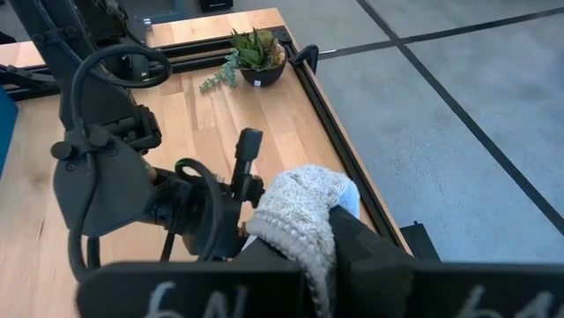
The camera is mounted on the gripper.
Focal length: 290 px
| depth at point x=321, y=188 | 9.9 centimeters. |
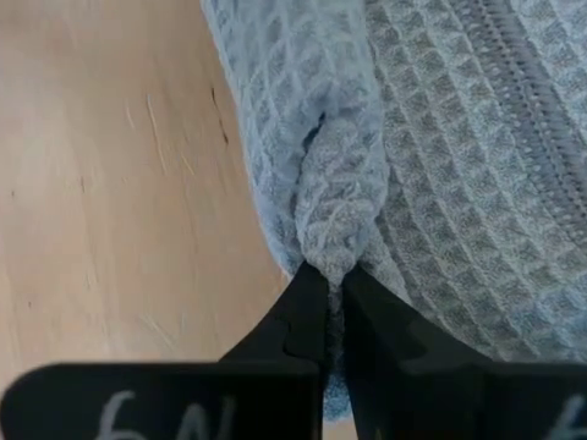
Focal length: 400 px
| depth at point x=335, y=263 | 9.5 centimeters. |
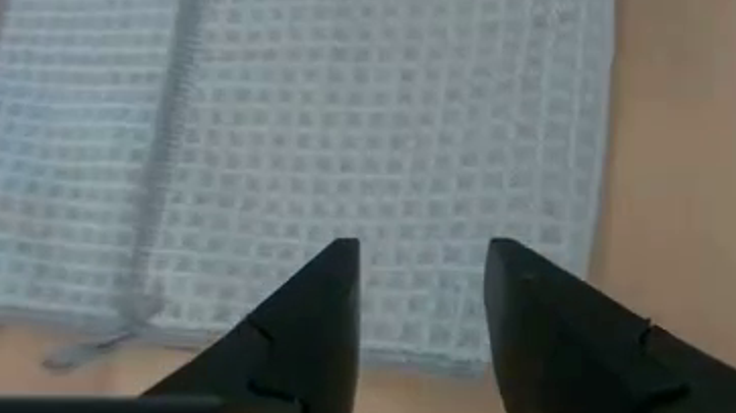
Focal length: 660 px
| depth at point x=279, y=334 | 7.2 centimeters. |
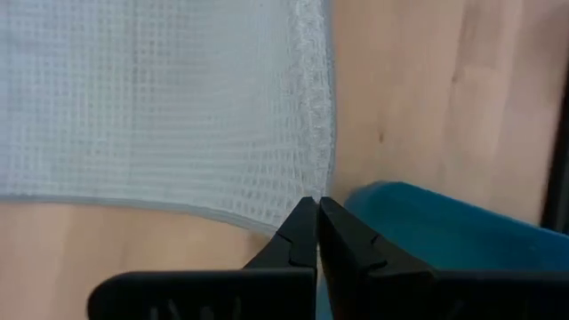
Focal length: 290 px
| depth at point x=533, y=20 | 23.6 centimeters. |
